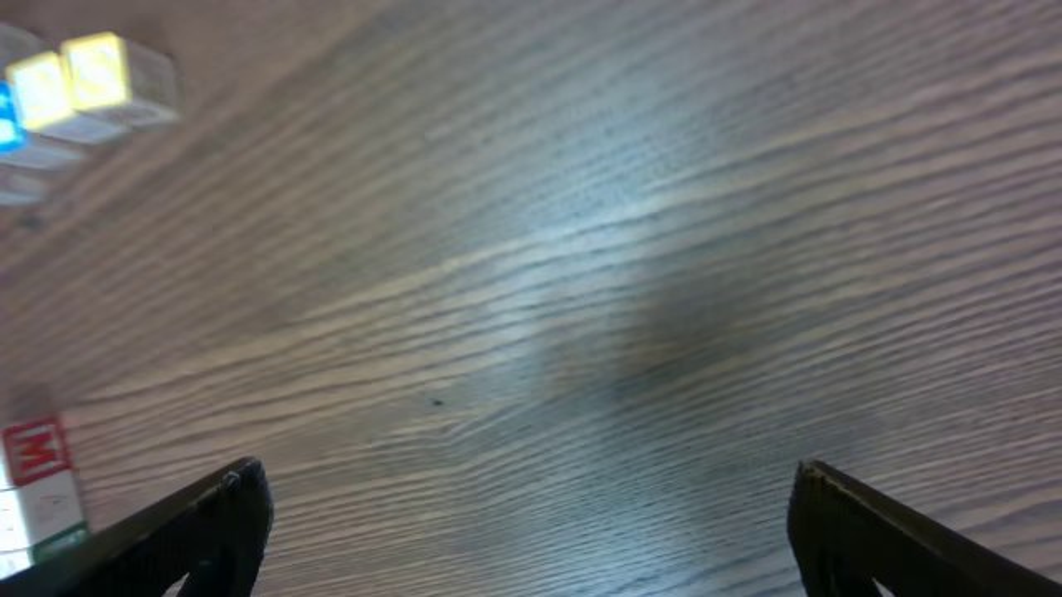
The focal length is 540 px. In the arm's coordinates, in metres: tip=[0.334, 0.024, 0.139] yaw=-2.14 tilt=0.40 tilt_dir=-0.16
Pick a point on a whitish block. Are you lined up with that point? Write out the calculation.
Whitish block: at (123, 75)
Going straight down, the gripper lands at: (583, 354)
Offset right in the picture ≈ -0.205 m
Offset up in the picture ≈ 0.124 m
Picture right, in the arm's axes = (cos(yaw), sin(yaw)) = (cos(-2.14), sin(-2.14)) = (-0.539, -0.842)
Picture up, in the arm's axes = (-sin(yaw), cos(yaw)) = (0.842, -0.539)
Move = offset right * picture right + offset up * picture up = -0.205 * (-0.539, -0.842) + 0.124 * (0.842, -0.539) = (0.215, 0.106) m
Target = tip + move = (0.334, 0.024) + (0.215, 0.106) = (0.549, 0.130) m
Length of the move = sqrt(0.215^2 + 0.106^2) = 0.240 m
Lined up (within 0.02 m)? 0.240 >= 0.02, so no
